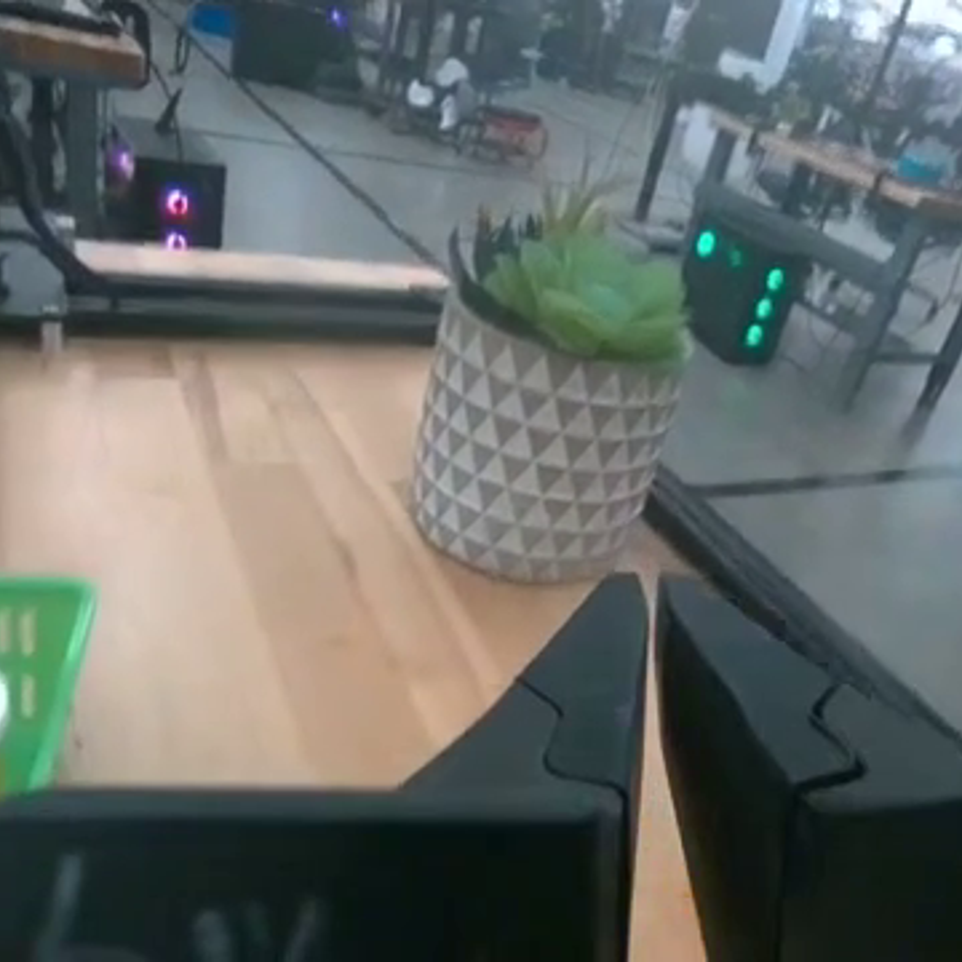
The real-world width of the potted plant near 562,343 is close to 12.2 centimetres.
The white patterned pot near 546,423 measures 12.3 centimetres across.
Relative to the camera, the white patterned pot near 546,423 sits at a depth of 40.9 centimetres.
